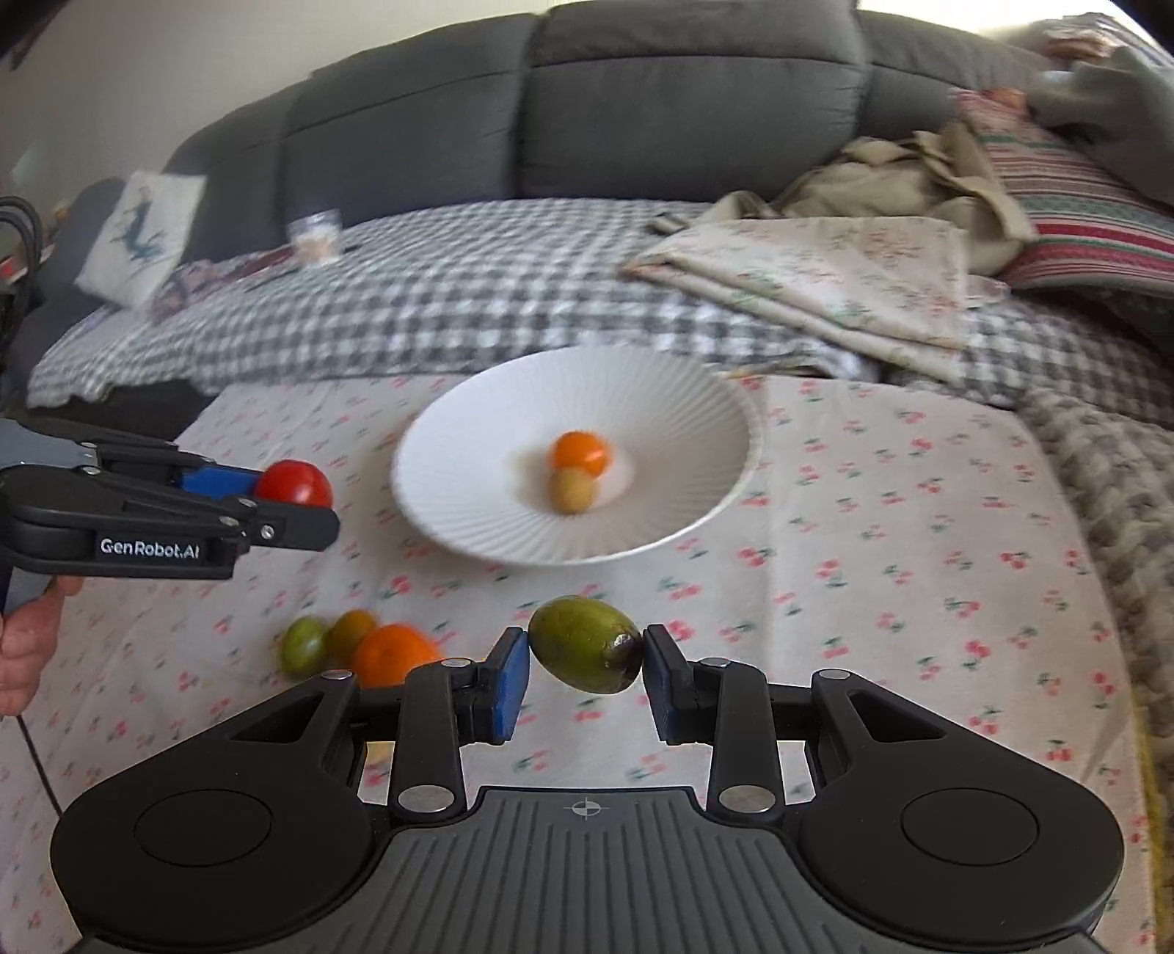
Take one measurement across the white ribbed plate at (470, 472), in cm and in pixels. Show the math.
Physical size ≈ 21.0 cm
Edge pixels: (392, 479), (760, 433)
Size in pixels = √((760 − 392)² + (479 − 433)²) = 371 px
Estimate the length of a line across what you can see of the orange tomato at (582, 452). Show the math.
Physical size ≈ 3.7 cm
Edge pixels: (552, 447), (611, 458)
Size in pixels = √((611 − 552)² + (458 − 447)²) = 60 px
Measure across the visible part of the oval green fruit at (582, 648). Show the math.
Physical size ≈ 2.3 cm
Edge pixels: (564, 682), (607, 605)
Size in pixels = √((607 − 564)² + (682 − 605)²) = 88 px
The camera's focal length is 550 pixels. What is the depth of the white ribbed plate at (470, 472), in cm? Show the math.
Depth = focal length × physical size ÷ size in pixels = 550 × 21.0 ÷ 371 = 31.1 cm
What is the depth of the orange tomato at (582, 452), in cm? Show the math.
Depth = focal length × physical size ÷ size in pixels = 550 × 3.7 ÷ 60 = 33.9 cm
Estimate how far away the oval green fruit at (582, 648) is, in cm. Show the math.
Depth = focal length × physical size ÷ size in pixels = 550 × 2.3 ÷ 88 = 14.4 cm
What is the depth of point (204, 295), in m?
0.760
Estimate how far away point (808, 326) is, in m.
0.395
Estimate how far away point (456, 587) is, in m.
0.288
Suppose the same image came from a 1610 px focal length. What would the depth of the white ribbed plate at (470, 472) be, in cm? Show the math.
Depth = focal length × physical size ÷ size in pixels = 1610 × 21.0 ÷ 371 = 91.1 cm
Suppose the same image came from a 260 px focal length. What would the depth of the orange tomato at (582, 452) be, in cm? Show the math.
Depth = focal length × physical size ÷ size in pixels = 260 × 3.7 ÷ 60 = 16.0 cm
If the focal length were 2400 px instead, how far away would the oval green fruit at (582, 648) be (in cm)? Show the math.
Depth = focal length × physical size ÷ size in pixels = 2400 × 2.3 ÷ 88 = 62.7 cm
